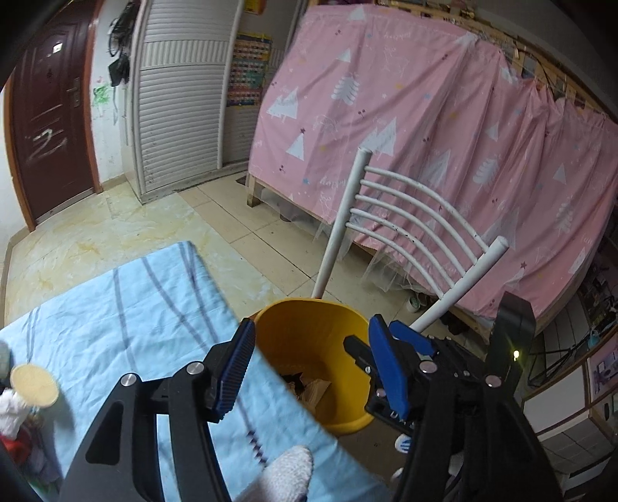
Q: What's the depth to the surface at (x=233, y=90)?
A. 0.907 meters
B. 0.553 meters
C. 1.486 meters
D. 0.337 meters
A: C.
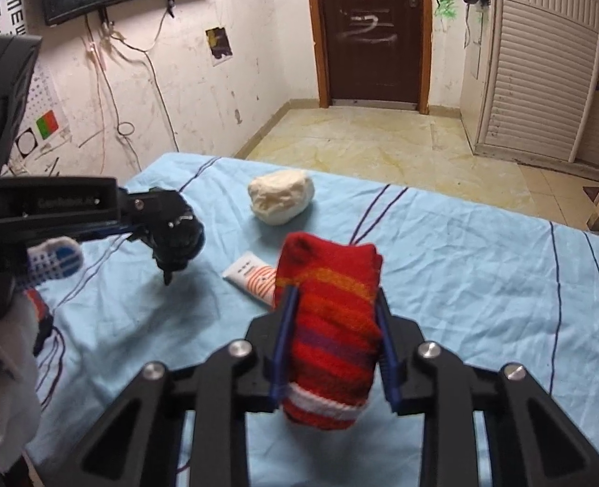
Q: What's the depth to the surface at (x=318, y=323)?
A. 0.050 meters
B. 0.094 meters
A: B.
